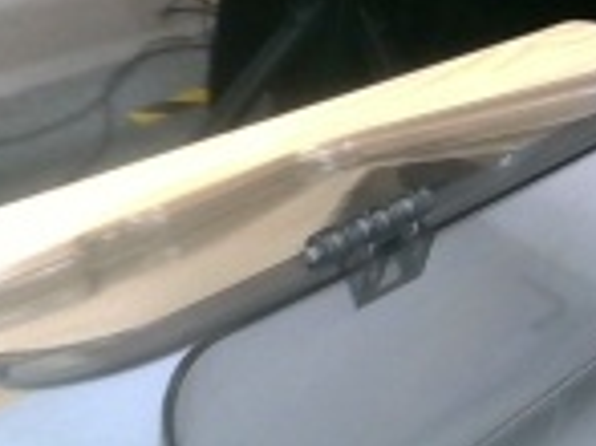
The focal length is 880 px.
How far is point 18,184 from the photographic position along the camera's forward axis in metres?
1.426

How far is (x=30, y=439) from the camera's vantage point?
225 mm

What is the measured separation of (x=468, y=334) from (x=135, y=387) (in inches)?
3.52

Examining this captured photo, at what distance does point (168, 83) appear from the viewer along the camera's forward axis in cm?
179.4

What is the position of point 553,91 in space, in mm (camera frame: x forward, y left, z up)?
(493, -131, 71)

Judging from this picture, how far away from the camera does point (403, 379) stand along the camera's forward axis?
0.214m

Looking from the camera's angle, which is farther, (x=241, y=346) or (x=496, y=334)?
(x=496, y=334)

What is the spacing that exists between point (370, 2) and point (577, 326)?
4.119 feet

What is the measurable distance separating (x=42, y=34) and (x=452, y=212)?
180.8 centimetres

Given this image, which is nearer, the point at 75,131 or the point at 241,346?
the point at 241,346

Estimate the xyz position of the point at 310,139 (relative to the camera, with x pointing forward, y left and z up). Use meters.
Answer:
(0.420, -0.004, 0.039)

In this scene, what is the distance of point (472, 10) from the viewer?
4.895ft

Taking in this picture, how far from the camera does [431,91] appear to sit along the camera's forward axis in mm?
480

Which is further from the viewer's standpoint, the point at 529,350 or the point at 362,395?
the point at 529,350

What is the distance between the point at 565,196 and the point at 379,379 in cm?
6.2

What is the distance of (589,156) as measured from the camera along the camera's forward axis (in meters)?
0.220

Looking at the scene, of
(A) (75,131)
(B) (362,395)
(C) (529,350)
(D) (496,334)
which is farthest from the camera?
(A) (75,131)

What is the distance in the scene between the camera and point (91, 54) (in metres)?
1.824

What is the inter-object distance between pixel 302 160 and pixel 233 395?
0.246 m

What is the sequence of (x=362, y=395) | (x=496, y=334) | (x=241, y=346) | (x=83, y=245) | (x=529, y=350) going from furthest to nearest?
(x=83, y=245), (x=529, y=350), (x=496, y=334), (x=362, y=395), (x=241, y=346)

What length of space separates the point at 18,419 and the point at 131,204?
0.454 feet

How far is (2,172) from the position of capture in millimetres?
1442

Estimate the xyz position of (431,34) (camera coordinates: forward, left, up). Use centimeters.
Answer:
(153.9, -21.9, 32.1)
